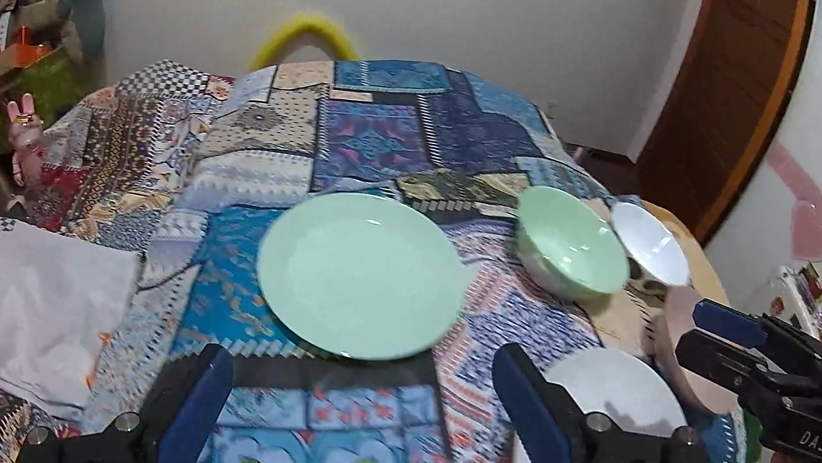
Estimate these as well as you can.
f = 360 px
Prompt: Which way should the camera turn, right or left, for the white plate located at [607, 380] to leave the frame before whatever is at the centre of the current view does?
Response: left

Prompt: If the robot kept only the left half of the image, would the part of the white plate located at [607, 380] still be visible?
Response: no

